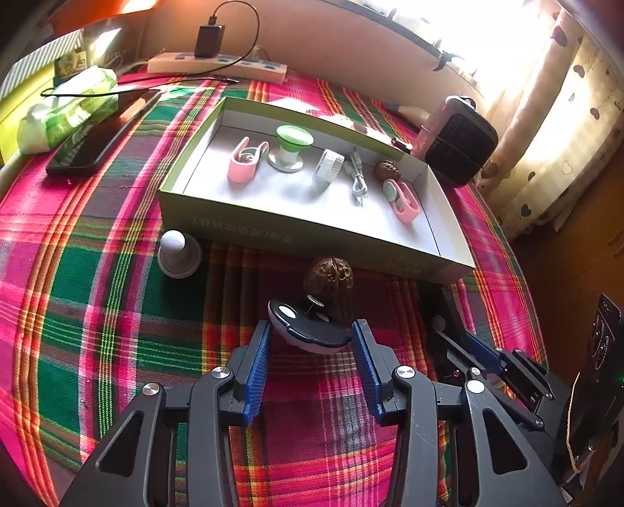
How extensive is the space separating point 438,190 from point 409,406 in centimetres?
23.7

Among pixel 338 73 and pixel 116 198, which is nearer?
pixel 116 198

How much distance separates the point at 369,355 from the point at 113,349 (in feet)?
0.420

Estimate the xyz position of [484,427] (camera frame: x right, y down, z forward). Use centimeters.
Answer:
(5.2, 4.9, 4.5)

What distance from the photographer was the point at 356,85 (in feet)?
1.461

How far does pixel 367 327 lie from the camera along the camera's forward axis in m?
0.109

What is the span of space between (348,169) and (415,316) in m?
0.151

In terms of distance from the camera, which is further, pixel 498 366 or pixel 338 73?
pixel 338 73

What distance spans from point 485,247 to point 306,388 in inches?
12.69

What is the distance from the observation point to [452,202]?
30.9cm

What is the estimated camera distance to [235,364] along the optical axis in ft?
0.275

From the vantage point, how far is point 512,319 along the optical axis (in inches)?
9.11

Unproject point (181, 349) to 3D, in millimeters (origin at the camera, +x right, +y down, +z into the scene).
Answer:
(-67, 43, 106)

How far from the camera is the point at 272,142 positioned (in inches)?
8.40

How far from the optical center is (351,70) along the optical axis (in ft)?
1.355

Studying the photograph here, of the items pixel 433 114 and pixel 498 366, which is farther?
pixel 433 114

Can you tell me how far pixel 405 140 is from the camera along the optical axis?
37.1cm

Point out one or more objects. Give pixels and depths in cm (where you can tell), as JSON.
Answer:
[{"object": "loose walnut", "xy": [329, 279], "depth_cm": 12.6}, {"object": "shallow green-and-white box", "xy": [312, 229], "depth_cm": 13.1}, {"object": "tissue pack", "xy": [66, 109]}, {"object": "phone", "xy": [101, 132]}, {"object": "power strip", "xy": [218, 64]}, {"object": "black-and-white oval gadget", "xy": [308, 328], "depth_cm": 11.3}]
